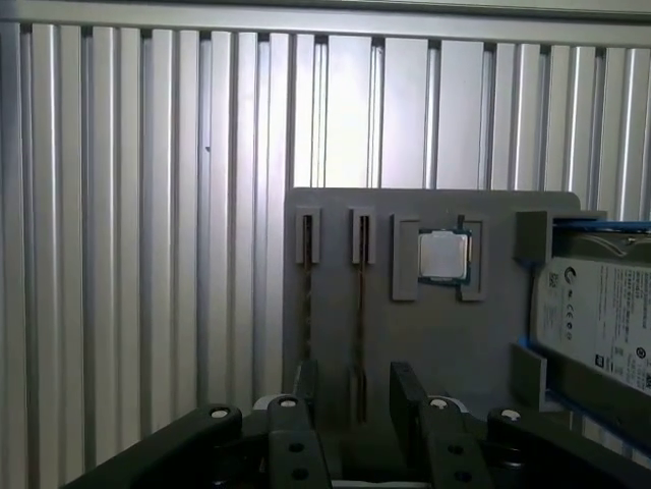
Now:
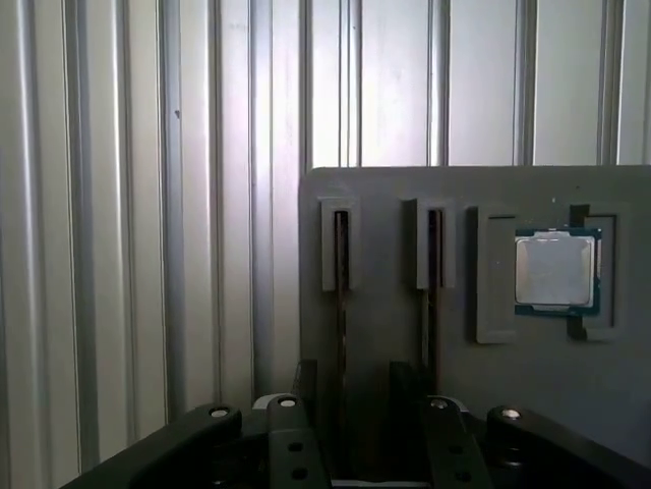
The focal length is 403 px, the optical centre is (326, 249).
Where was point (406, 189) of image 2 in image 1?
[350, 202]
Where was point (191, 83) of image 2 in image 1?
[217, 128]
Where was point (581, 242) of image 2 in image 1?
[459, 238]
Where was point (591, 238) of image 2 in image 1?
[465, 236]
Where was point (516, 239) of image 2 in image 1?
[419, 235]
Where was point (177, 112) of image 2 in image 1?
[207, 148]
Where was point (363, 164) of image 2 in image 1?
[326, 184]
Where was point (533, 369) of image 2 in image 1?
[430, 319]
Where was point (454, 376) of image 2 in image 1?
[379, 321]
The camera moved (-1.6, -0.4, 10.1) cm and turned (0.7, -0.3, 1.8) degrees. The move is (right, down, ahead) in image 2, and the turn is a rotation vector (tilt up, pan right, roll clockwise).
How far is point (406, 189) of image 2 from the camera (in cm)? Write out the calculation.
Same point in image 1: (350, 202)
Lens distortion: small
With the camera's turn undone = (350, 202) rotated by (-0.7, 0.3, -1.8) degrees = (351, 206)
Parallax in x = 351 - 406 = -55 px
Pixels from centre = 351 - 326 = 25 px
Depth = (focal length · move right - pixels from centre · move ahead) / parallax = (403 · (-1.6) - 25 · 10.1) / (-55) = (-644.8 - 252.5) / (-55) = -897.3 / (-55) = 16.3 cm
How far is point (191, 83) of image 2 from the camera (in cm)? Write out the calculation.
Same point in image 1: (217, 128)
Lens distortion: small
With the camera's turn undone = (217, 128) rotated by (-0.7, 0.3, -1.8) degrees = (216, 137)
Parallax in y = 137 - 83 = 54 px
Pixels from centre = 137 - 249 = -112 px
Depth = (focal length · move down - pixels from centre · move ahead) / parallax = (403 · (-0.4) - (-112) · 10.1) / 54 = (-161.2 - (-1131.2)) / 54 = 970 / 54 = 18.0 cm
